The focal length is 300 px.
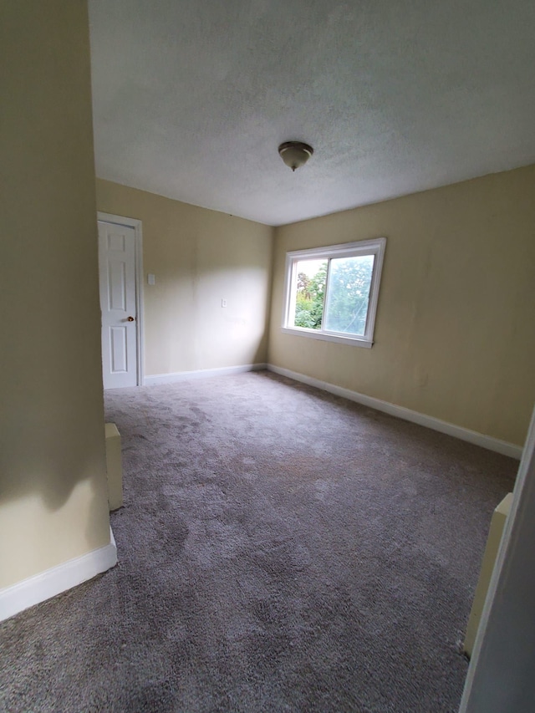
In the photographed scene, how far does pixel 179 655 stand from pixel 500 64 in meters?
2.89

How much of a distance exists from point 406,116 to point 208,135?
4.50ft

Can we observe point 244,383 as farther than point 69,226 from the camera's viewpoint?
Yes

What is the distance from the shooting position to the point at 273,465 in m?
2.21

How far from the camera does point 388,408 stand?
3453mm

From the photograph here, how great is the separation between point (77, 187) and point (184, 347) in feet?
10.7

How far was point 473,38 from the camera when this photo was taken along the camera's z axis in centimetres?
134

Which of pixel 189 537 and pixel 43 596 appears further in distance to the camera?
pixel 189 537

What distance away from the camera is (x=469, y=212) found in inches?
108

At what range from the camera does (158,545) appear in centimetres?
146

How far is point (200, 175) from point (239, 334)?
2.32m

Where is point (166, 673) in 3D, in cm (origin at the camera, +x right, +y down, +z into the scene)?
(-33, 103, 96)

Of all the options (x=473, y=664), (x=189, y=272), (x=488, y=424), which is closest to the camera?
(x=473, y=664)

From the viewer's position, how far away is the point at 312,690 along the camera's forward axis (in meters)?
0.95

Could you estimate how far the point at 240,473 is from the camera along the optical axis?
2.09 metres

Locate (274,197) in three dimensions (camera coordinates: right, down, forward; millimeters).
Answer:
(83, -1857, 3467)

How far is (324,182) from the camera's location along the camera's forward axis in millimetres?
2951

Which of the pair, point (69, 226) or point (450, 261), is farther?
point (450, 261)

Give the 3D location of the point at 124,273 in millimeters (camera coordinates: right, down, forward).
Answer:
(-1727, -997, 3572)

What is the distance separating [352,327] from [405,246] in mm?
1118

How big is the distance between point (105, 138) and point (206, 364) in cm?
283

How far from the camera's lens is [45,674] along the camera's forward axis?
0.95 m

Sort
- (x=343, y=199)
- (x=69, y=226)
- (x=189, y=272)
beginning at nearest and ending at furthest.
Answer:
(x=69, y=226) → (x=343, y=199) → (x=189, y=272)
